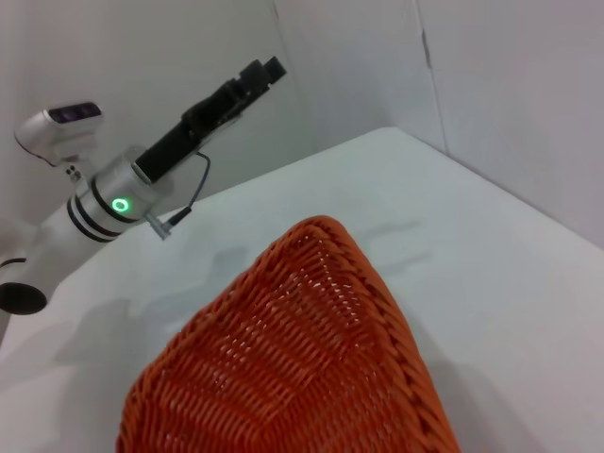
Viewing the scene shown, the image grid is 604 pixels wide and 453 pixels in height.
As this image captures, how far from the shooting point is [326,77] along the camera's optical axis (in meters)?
1.126

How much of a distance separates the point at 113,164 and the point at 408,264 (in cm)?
29.4

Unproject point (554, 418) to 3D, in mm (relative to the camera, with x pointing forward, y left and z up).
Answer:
(374, -159, -123)

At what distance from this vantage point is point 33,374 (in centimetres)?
62.3

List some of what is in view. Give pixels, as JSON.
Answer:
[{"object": "basket", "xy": [311, 350]}]

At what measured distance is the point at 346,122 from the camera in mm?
1122

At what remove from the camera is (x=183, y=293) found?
67.4 cm

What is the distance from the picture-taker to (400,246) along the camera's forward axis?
602mm

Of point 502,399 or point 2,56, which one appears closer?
point 502,399

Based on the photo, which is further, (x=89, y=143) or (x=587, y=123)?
(x=89, y=143)

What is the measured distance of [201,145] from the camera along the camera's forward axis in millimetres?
506

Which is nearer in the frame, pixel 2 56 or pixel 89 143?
pixel 89 143

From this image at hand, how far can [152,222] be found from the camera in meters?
0.544

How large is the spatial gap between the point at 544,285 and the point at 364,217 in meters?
0.247

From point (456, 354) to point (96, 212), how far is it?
33.1 cm

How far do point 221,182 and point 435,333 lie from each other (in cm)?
82.4

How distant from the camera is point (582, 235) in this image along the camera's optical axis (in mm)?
515

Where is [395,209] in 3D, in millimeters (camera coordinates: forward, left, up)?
(674, -103, 21)
